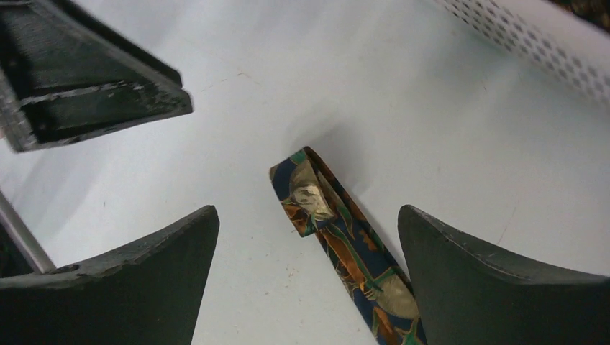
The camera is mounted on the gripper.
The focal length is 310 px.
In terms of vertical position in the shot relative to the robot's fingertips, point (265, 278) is further down.
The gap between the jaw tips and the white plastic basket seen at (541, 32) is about 18.7 cm.
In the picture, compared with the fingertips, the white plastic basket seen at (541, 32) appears higher.
